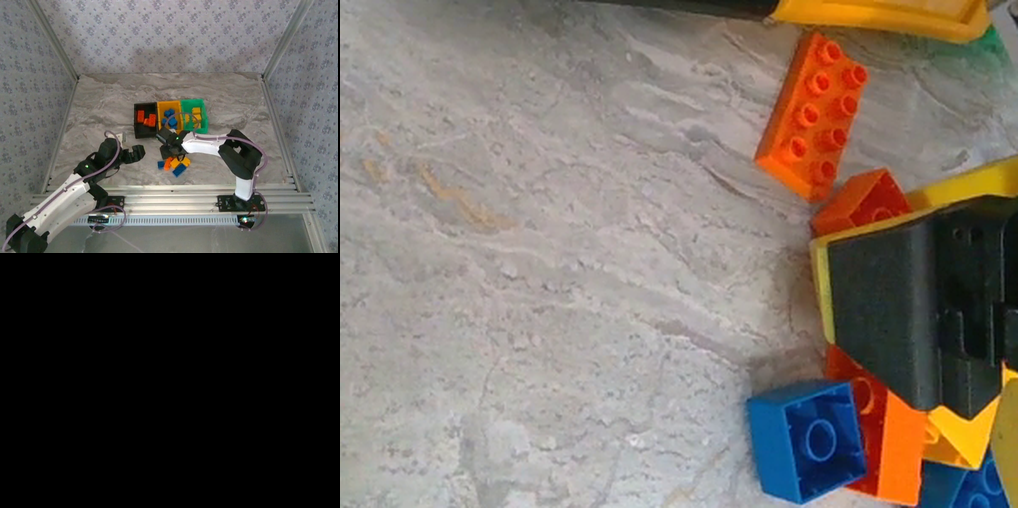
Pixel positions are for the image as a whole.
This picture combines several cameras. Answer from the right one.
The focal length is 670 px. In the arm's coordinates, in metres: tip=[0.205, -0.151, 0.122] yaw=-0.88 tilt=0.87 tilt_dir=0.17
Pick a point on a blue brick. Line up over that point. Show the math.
Blue brick: at (813, 439)
Where the gripper would land: (458, 386)
Gap right in the image ≈ 0.116 m
Gap up in the image ≈ -0.018 m
Image right, in the arm's axes = (cos(yaw), sin(yaw)) = (cos(-0.88), sin(-0.88)) = (0.637, -0.771)
Image up, in the arm's axes = (-sin(yaw), cos(yaw)) = (0.771, 0.637)
Move = gap right × image right + gap up × image up = 0.116 × (0.637, -0.771) + (-0.018) × (0.771, 0.637) = (0.060, -0.101) m
Goal = tip + move = (0.205, -0.151) + (0.060, -0.101) = (0.265, -0.252) m
Length of the move = √(0.060² + (-0.101)²) = 0.117 m
Lined up to begin with (within 0.02 m)? 0.117 ≥ 0.02, so no
